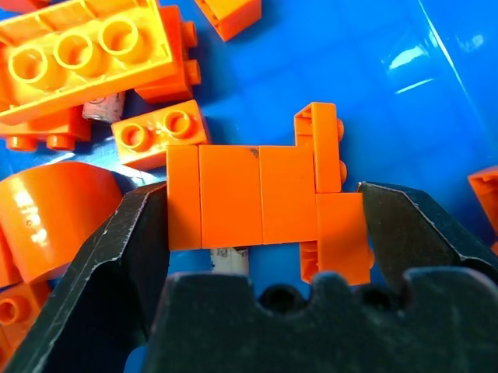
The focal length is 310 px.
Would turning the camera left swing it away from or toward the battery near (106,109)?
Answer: toward
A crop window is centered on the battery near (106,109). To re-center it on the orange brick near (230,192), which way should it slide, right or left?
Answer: right
